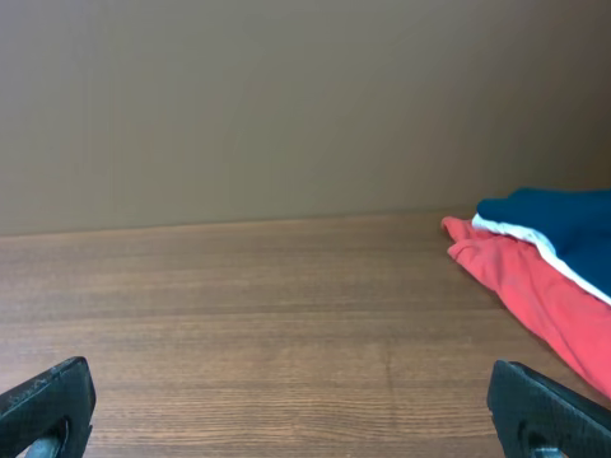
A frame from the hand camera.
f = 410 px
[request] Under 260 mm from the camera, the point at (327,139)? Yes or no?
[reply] no
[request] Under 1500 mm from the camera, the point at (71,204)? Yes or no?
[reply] yes
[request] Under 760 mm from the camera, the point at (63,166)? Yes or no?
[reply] yes
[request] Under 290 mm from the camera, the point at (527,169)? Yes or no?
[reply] no
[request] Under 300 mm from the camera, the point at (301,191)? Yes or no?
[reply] no
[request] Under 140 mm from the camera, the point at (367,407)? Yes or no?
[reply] no
